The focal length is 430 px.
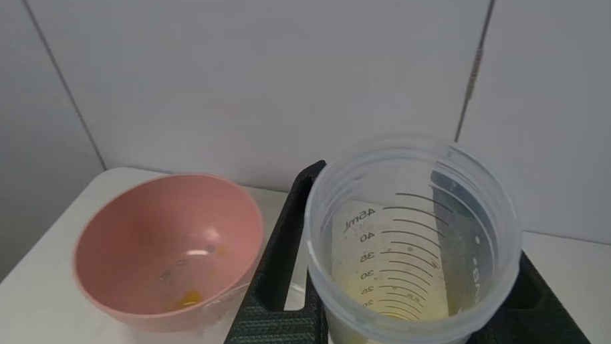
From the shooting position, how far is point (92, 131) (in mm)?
515

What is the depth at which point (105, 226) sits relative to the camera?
0.39 m

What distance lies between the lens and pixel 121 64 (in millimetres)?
435

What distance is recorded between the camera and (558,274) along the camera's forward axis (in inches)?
16.02

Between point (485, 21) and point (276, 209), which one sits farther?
point (276, 209)

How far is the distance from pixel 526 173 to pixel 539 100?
3.16 inches

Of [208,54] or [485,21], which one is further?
[208,54]

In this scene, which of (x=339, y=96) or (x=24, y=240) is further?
(x=24, y=240)

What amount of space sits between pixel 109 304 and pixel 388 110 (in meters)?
0.28

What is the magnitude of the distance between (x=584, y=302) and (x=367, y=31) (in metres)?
0.32

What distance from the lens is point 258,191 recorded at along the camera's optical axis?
1.663 feet

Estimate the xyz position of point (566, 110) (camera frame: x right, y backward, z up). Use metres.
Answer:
(0.218, -0.341, 0.051)

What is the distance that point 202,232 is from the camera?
1.421 ft

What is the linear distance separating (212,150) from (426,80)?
0.799 ft

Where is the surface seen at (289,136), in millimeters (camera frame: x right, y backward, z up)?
(-14, -440, 36)

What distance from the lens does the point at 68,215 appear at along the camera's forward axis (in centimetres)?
49.6

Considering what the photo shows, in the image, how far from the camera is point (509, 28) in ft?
1.03
